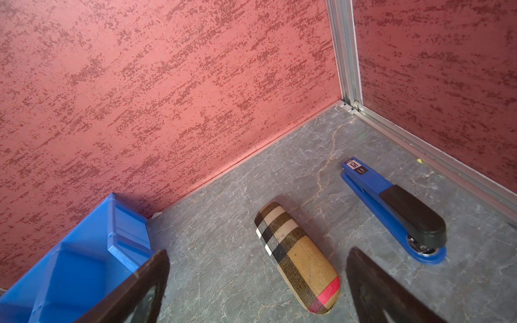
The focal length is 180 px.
<question>What's the plaid case's width?</question>
<answer>Roughly 2.4 inches</answer>
<question>What depth does the camera see the plaid case at?</question>
<answer>Roughly 9.6 inches</answer>
